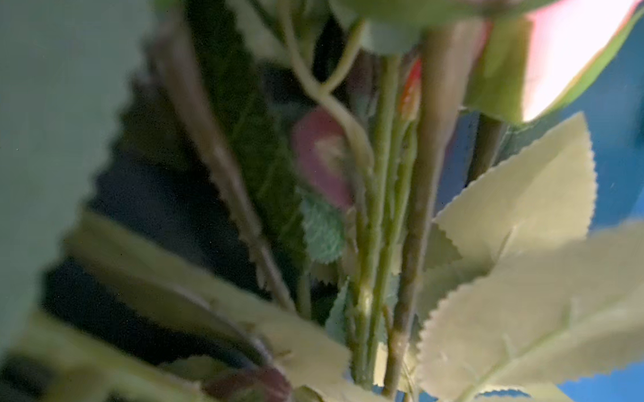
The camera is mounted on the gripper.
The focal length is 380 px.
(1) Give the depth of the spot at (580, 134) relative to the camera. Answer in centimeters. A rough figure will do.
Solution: Depth: 9 centimeters.
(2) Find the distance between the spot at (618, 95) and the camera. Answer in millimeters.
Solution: 258 millimeters or so.
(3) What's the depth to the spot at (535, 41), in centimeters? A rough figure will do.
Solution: It's 7 centimeters away.
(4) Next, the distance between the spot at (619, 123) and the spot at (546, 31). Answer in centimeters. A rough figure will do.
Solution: Just about 26 centimeters.
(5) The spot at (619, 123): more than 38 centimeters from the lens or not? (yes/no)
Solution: No
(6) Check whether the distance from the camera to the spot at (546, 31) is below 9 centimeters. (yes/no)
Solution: Yes
